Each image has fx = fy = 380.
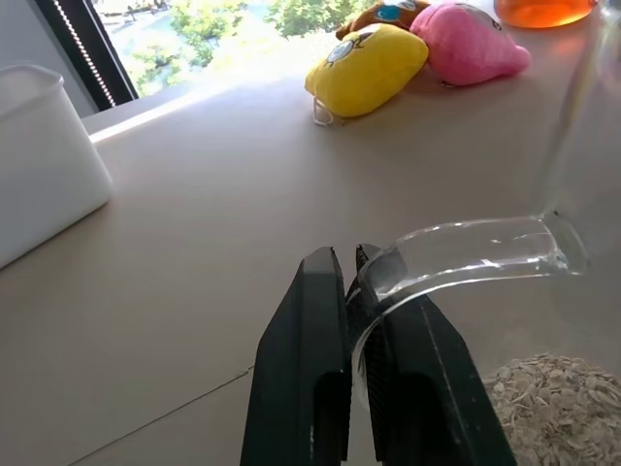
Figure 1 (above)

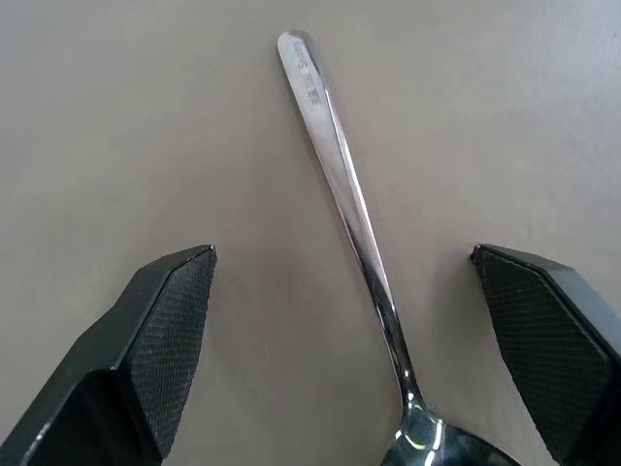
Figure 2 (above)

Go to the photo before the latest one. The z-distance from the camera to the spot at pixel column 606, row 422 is 129mm.
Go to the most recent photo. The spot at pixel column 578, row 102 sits 114mm from the camera.
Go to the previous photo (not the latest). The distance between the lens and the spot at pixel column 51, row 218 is 275mm.
